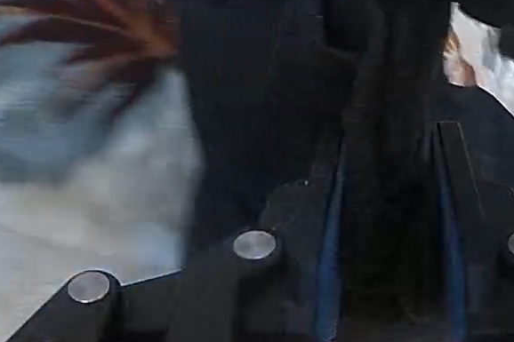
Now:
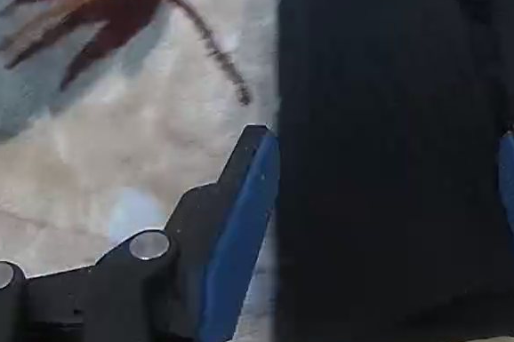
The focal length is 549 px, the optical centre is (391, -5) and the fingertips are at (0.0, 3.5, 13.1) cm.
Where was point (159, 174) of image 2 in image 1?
[173, 215]
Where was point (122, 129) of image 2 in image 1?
[147, 175]
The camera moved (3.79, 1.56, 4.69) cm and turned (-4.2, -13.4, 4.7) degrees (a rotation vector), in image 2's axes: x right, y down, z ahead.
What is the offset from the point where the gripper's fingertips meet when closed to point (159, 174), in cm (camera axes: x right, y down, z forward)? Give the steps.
Match in image 1: (173, 215)
Lens distortion: large, but it has little effect on this depth
Without the rotation = (173, 215) rotated by (4.2, 13.4, -4.7) degrees = (330, 169)
Parallax in x = 330 - 159 = 171 px
Pixels from centre = 330 - 391 = -61 px
Depth = (focal length × move right - pixels from centre × move ahead) / parallax = (549 × 3.79 - (-61) × 4.69) / 171 = (2080.71 - (-286.09)) / 171 = 2366.8 / 171 = 13.8 cm
Right of the camera ≈ -6.5 cm
Down from the camera ≈ 5.1 cm
From the fingertips = (right, down, depth) - fingertips = (-6.5, 5.1, 13.8) - (0.0, 3.5, 13.1) = (-6.5, 1.6, 0.7) cm
If I closed now, would that point be between the fingertips? no
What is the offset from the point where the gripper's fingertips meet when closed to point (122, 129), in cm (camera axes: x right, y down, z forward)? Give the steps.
Match in image 1: (147, 175)
Lens distortion: large, but it has little effect on this depth
Without the rotation = (147, 175) rotated by (4.2, 13.4, -4.7) degrees = (304, 133)
Parallax in x = 304 - 122 = 182 px
Pixels from centre = 304 - 391 = -87 px
Depth = (focal length × move right - pixels from centre × move ahead) / parallax = (549 × 3.79 - (-87) × 4.69) / 182 = (2080.71 - (-408.03)) / 182 = 2488.74 / 182 = 13.7 cm
Right of the camera ≈ -7.5 cm
Down from the camera ≈ 3.7 cm
From the fingertips = (right, down, depth) - fingertips = (-7.5, 3.7, 13.7) - (0.0, 3.5, 13.1) = (-7.5, 0.2, 0.6) cm
If I closed now, would that point be between the fingertips? no
